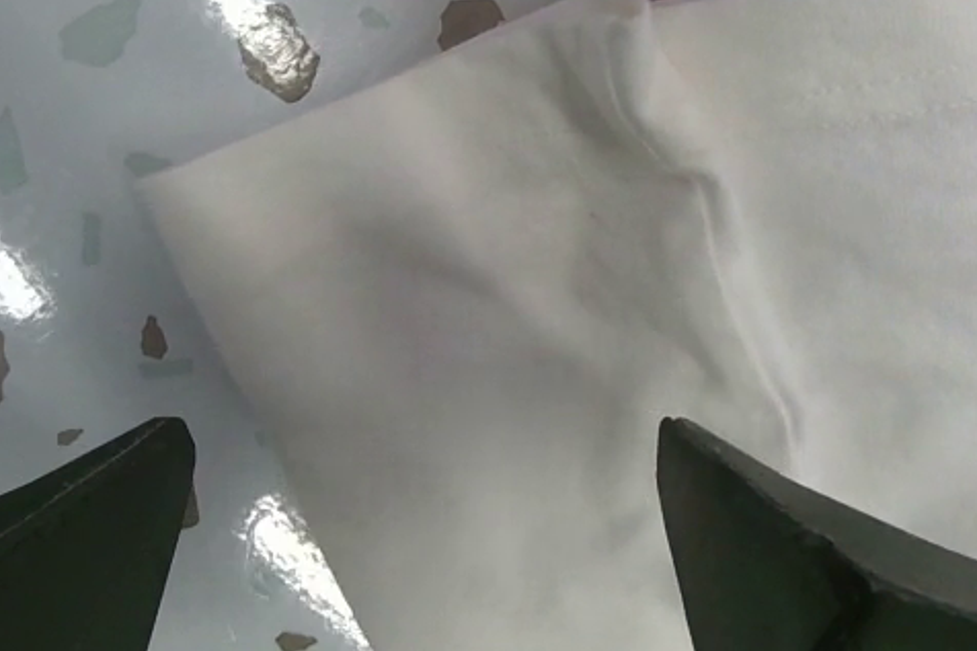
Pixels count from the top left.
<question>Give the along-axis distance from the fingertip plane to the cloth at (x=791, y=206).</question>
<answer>The along-axis distance from the fingertips to the cloth at (x=791, y=206) works out to 2 cm.</answer>
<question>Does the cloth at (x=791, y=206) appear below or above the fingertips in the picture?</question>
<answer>The cloth at (x=791, y=206) appears above the fingertips in the picture.</answer>
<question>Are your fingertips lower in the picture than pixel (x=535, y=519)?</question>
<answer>No.</answer>
